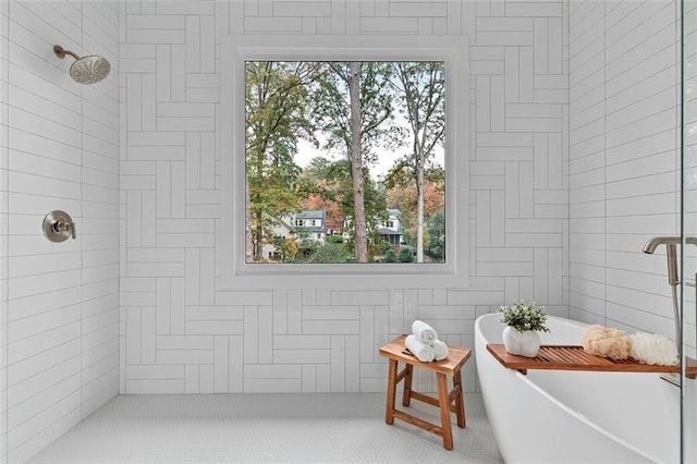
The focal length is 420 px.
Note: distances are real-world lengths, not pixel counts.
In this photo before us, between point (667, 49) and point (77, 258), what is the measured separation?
2.76 meters

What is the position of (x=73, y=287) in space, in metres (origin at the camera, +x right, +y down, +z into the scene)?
(-1.30, 0.26, 1.98)

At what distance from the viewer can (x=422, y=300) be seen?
7.85 feet

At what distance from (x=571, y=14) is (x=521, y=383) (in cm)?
208

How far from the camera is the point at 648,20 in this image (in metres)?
1.81

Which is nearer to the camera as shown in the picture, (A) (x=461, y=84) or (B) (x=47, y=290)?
(B) (x=47, y=290)

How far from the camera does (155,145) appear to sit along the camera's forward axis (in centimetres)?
236

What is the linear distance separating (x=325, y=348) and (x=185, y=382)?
82cm

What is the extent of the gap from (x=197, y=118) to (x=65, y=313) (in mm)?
1193

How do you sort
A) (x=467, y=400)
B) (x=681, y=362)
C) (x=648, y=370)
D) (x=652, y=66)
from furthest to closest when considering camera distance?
(x=467, y=400)
(x=652, y=66)
(x=648, y=370)
(x=681, y=362)

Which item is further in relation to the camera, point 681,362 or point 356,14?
point 356,14

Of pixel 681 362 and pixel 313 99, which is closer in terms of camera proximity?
pixel 681 362

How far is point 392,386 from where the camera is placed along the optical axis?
2.05 m

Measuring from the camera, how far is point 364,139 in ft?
8.21

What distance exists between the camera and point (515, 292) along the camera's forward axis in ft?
7.86

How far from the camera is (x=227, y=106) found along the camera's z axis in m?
2.37

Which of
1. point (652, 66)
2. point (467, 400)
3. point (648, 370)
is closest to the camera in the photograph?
point (648, 370)

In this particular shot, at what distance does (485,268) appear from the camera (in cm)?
239

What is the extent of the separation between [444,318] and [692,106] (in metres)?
1.93

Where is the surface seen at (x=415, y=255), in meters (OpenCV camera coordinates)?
(0.40, 0.14, 2.49)

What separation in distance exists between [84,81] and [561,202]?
2.49 m

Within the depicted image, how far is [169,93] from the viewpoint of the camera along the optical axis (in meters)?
2.36

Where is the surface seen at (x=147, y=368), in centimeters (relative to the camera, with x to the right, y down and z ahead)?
(-114, 78, 238)
